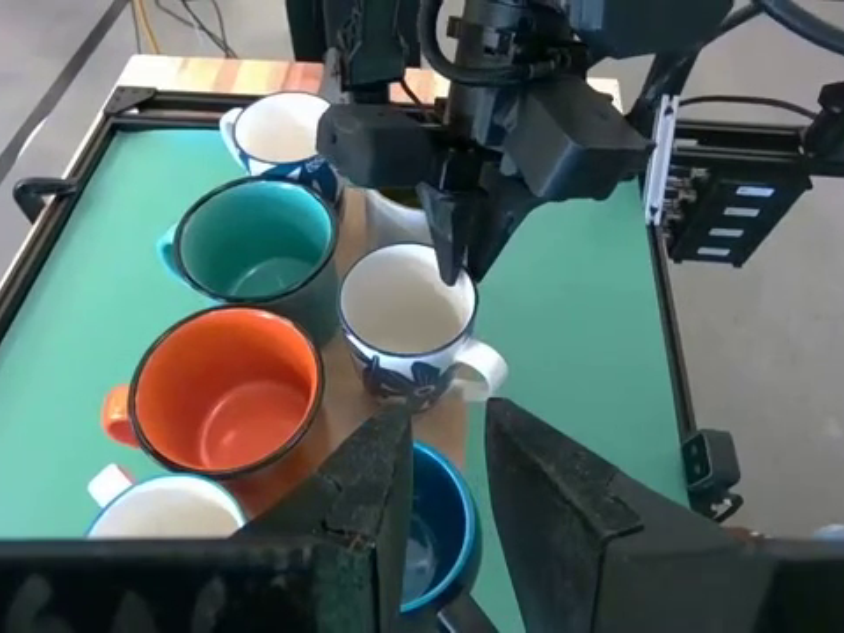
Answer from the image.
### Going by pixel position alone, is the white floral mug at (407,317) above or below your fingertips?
above

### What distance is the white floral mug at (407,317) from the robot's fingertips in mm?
244

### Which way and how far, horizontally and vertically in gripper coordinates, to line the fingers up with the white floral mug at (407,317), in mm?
left 5, down 62

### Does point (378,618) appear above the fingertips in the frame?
no

